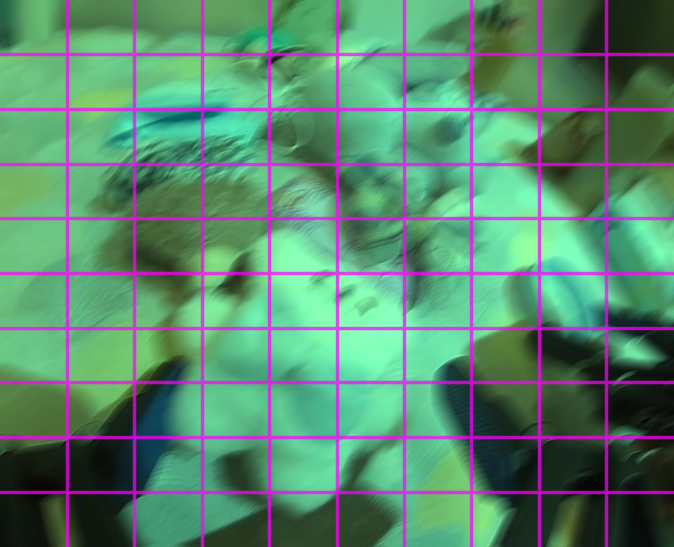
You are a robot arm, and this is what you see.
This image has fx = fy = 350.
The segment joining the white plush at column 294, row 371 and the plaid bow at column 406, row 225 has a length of 3.3 inches.
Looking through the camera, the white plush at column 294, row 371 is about 3.7 inches away.
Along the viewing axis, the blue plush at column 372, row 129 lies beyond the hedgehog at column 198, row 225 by 2.8 inches.
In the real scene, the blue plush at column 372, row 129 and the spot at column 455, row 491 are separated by 7.4 inches, point to point.
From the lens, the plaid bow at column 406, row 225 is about 5.8 inches away.
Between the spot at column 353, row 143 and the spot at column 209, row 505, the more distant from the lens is the spot at column 353, row 143.
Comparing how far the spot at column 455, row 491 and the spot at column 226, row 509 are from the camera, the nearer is the spot at column 226, row 509.
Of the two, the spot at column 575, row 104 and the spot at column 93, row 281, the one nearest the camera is the spot at column 93, row 281.
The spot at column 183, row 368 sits 4.0 inches from the camera.
